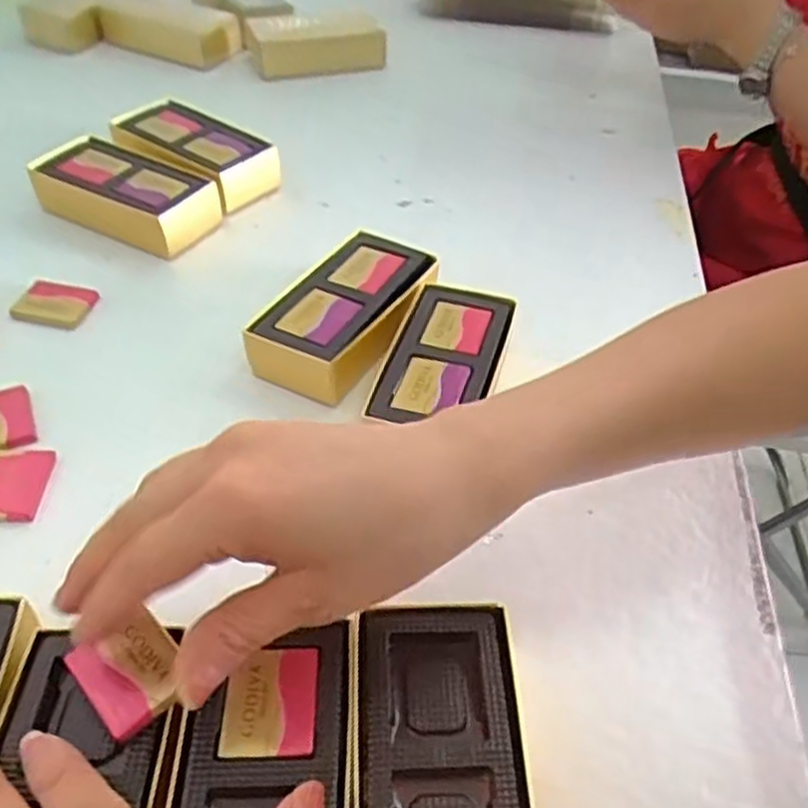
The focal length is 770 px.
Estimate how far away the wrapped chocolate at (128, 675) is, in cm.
26.5
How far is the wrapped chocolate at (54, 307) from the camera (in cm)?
45.4
